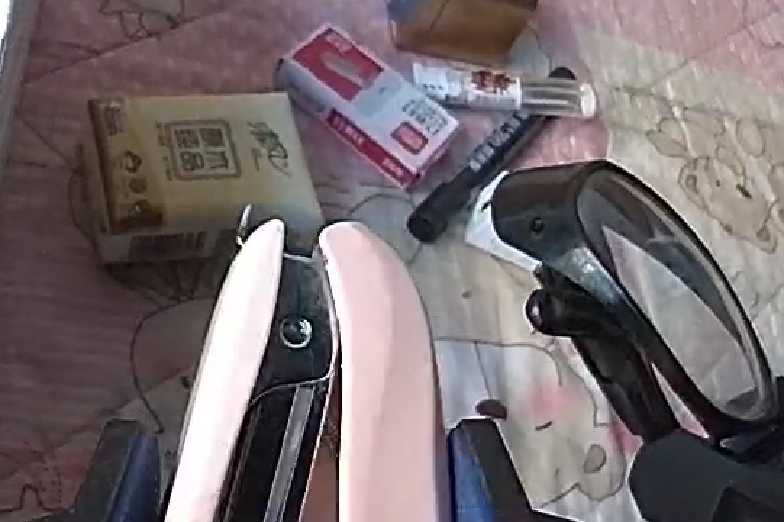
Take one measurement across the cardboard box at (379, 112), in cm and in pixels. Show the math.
Physical size ~ 7.1 cm
Edges: (299, 45), (435, 160)
Size in the image = sqrt((435 - 299)**2 + (160 - 45)**2) = 178 px
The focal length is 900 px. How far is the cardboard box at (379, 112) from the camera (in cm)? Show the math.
Depth = focal length * physical size / size in the image = 900 * 7.1 / 178 = 35.9 cm
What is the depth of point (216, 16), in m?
0.372
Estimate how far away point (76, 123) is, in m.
0.321
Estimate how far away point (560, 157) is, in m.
0.394
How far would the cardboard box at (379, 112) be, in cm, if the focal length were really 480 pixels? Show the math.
Depth = focal length * physical size / size in the image = 480 * 7.1 / 178 = 19.1 cm
